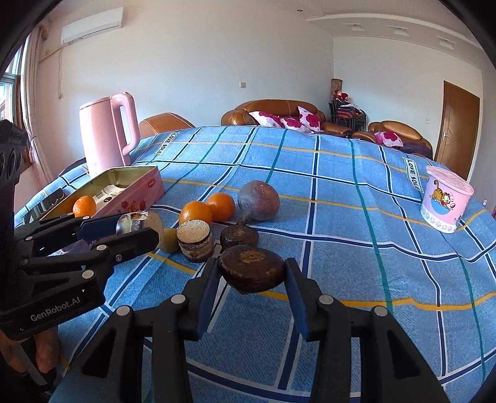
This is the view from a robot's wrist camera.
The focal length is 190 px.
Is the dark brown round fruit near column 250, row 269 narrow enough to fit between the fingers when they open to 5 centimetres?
yes
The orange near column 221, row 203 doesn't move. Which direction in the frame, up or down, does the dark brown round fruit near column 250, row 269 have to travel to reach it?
up
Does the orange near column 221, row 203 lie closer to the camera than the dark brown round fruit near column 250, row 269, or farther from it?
farther
